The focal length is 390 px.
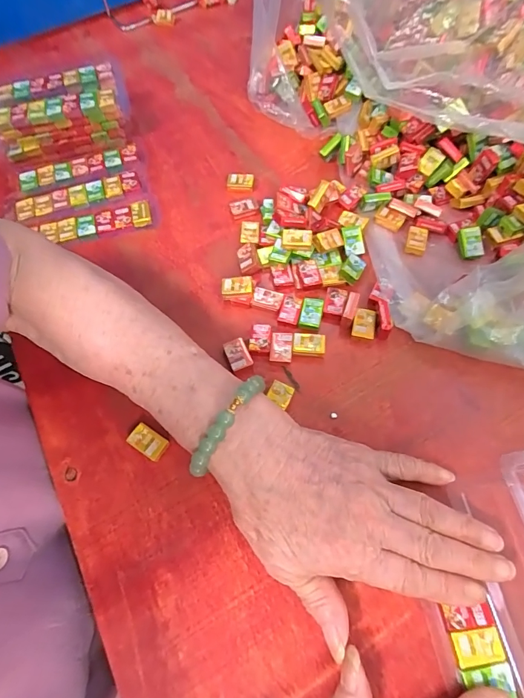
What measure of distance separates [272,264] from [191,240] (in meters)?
0.086

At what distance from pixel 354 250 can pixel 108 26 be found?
0.498m

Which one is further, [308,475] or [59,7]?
[59,7]

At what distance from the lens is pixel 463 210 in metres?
0.366

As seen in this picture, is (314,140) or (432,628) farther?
(314,140)

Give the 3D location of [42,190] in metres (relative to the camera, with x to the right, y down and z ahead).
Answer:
(-0.220, -0.158, 0.394)

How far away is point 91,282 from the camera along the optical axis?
252mm

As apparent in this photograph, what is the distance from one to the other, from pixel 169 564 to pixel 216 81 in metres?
0.511

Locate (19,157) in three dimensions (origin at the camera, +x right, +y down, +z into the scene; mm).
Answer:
(-251, -198, 407)

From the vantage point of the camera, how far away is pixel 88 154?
415mm

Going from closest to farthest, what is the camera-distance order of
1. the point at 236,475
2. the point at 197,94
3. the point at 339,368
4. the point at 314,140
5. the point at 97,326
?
the point at 236,475 < the point at 97,326 < the point at 339,368 < the point at 314,140 < the point at 197,94

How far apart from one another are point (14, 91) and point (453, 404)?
1.677 ft

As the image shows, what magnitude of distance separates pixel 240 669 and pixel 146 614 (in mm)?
64

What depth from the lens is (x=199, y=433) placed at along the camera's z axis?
0.730 ft

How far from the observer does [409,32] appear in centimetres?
34.0

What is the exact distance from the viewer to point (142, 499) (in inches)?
10.56

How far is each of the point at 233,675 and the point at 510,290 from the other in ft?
1.006

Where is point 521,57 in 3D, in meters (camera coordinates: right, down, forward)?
(0.212, -0.239, 0.322)

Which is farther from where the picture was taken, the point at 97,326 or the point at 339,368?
the point at 339,368

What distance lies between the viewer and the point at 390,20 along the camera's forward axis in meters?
0.392

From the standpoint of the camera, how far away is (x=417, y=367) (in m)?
0.302

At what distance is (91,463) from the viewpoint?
280mm

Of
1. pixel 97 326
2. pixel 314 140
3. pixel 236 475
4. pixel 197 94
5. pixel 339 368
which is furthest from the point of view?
pixel 197 94
